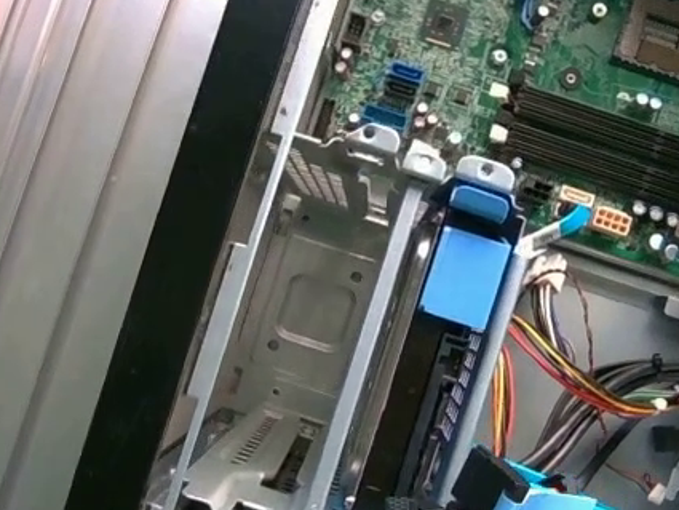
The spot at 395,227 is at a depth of 19.1 cm.
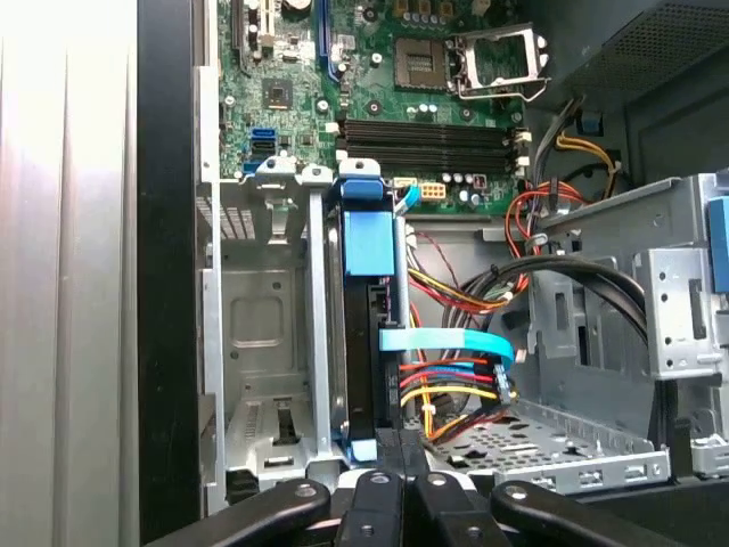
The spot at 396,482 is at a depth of 11.7 cm.
